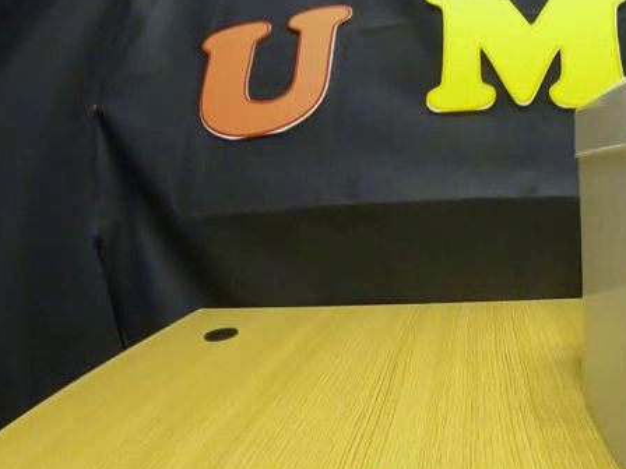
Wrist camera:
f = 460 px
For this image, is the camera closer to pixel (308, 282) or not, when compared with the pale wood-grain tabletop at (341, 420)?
no
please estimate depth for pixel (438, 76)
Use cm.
64.4 centimetres
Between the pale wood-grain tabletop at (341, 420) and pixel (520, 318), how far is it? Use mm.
307 millimetres
